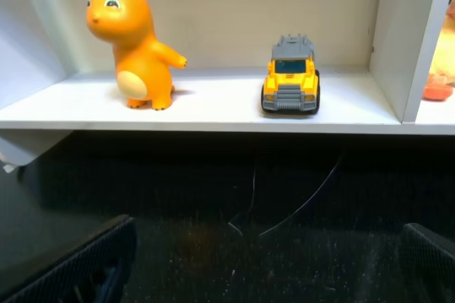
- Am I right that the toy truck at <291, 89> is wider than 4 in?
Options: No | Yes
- No
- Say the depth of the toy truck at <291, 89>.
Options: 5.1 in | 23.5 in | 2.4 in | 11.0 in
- 11.0 in
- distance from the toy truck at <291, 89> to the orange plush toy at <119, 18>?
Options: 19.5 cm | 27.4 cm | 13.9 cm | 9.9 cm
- 19.5 cm
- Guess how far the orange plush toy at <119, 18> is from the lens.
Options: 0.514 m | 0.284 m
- 0.284 m
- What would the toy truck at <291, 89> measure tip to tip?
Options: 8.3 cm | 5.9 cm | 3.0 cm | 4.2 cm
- 8.3 cm
